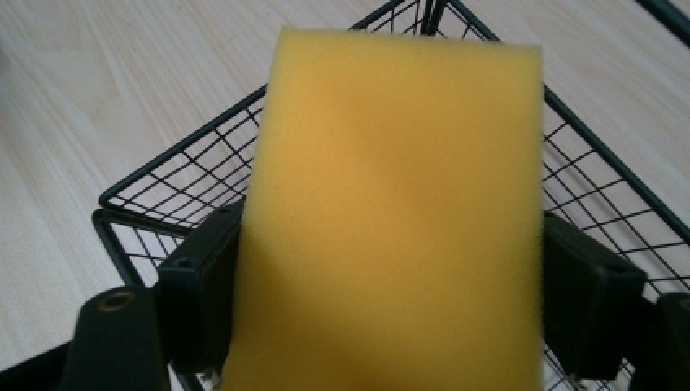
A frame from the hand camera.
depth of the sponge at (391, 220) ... 8.0 cm
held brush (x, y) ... no held brush in this image
